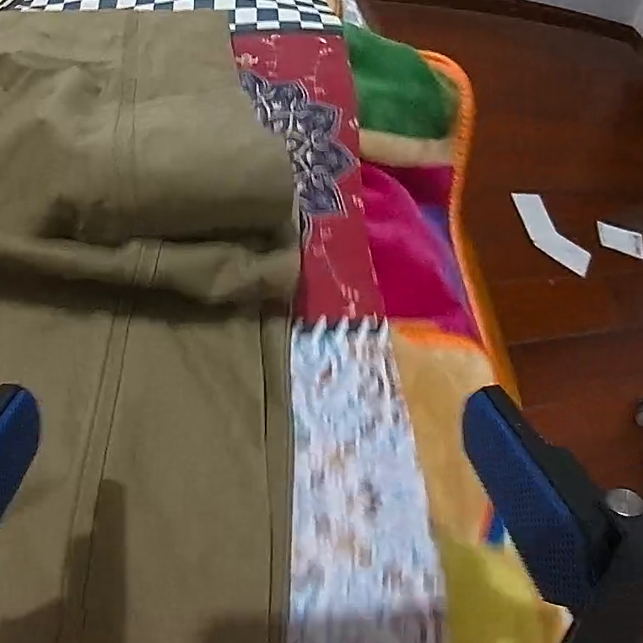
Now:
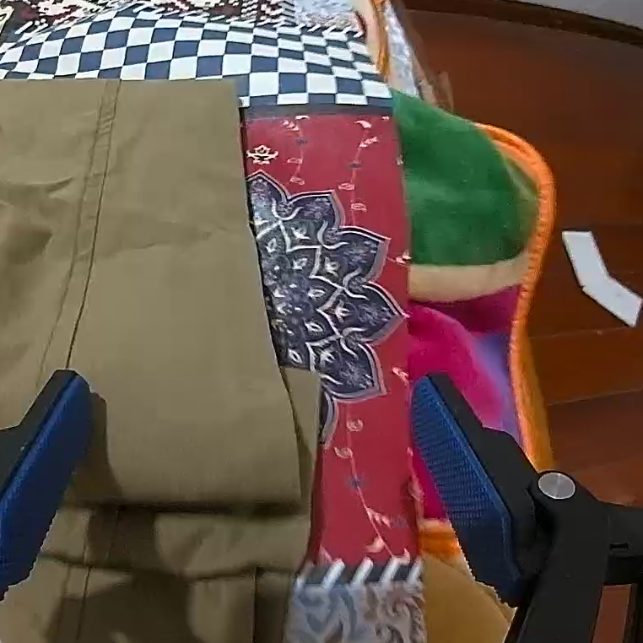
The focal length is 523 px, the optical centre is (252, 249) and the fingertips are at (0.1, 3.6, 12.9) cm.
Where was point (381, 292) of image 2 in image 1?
[339, 145]
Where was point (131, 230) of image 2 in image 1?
[161, 87]
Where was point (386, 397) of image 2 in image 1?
[348, 218]
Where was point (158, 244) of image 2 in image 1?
[184, 93]
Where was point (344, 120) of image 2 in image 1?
[307, 38]
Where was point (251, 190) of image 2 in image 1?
[241, 78]
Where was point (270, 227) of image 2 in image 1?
[255, 102]
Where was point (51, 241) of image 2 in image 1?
[102, 92]
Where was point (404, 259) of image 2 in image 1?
[354, 124]
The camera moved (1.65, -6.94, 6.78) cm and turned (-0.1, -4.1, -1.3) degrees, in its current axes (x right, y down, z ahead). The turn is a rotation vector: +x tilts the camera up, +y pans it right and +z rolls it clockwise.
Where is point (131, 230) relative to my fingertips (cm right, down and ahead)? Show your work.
Match in image 1: (161, 87)
Lens distortion: small
Corrected for the turn = (161, 87) rotated by (0.1, 4.1, 1.3) degrees = (203, 86)
Shift in y = 86 - 230 = -144 px
Pixels from centre = 86 - 249 = -163 px
Depth = (focal length × move down - pixels from centre × move ahead) / shift = (523 × (-6.94) - (-163) × 6.78) / (-144) = (-3629.62 - (-1105.14)) / (-144) = -2524.48 / (-144) = 17.5 cm
Right of the camera = (x - centre x) × depth / focal length = (131 - 252) × 17.5 / 523 = -4.0 cm
Down from the camera = (y - centre y) × depth / focal length = (230 - 249) × 17.5 / 523 = -0.6 cm
From the fingertips = (right, down, depth) - fingertips = (-4.0, -0.6, 17.5) - (0.1, 3.6, 12.9) = (-4.1, -4.2, 4.6) cm
Would the fingertips close on that exact spot? no
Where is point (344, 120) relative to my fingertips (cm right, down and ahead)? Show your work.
Match in image 1: (307, 38)
Lens distortion: too large to triangulate
Depth by eye ≈ 22.2 cm
Right of the camera ≈ 4.1 cm
Down from the camera ≈ -5.7 cm
From the fingertips = (right, down, depth) - fingertips = (4.1, -5.7, 22.2) - (0.1, 3.6, 12.9) = (4.0, -9.3, 9.3) cm
Would the fingertips close on that exact spot? no
